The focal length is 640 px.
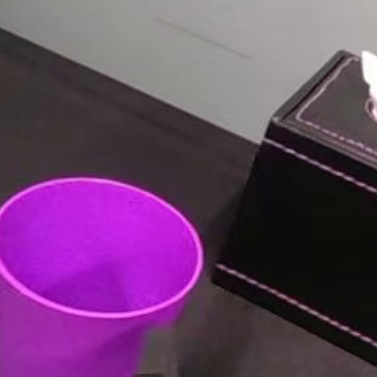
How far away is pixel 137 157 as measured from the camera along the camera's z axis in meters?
0.39

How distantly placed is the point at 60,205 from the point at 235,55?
509mm

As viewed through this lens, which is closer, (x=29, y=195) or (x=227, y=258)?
(x=29, y=195)

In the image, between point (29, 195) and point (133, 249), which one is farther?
point (133, 249)

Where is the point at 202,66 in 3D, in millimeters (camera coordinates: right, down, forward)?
(16, -140, 725)

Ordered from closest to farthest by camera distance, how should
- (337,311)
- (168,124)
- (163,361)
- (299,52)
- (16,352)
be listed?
(163,361), (16,352), (337,311), (168,124), (299,52)

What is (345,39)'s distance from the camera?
0.64 metres

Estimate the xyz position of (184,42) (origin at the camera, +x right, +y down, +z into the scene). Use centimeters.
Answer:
(-0.4, -16.7, 72.2)

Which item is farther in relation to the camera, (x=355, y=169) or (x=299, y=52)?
(x=299, y=52)

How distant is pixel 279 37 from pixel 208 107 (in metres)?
0.12

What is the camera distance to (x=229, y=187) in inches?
15.41

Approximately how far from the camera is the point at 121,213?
23.0 cm

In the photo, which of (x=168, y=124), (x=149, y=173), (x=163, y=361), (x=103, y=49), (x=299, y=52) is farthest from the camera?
(x=103, y=49)

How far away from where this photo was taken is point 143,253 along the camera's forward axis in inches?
9.16

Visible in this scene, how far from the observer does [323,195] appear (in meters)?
0.27

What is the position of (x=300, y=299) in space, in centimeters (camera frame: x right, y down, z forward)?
(5.3, 5.2, 30.0)

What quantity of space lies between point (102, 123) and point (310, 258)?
18.5 cm

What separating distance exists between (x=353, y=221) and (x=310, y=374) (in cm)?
7.3

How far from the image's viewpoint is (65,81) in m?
0.45

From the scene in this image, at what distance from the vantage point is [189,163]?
1.316 ft

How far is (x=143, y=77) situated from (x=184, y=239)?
22.55 inches

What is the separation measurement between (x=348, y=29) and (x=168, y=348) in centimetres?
53.0

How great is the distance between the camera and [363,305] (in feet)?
0.94
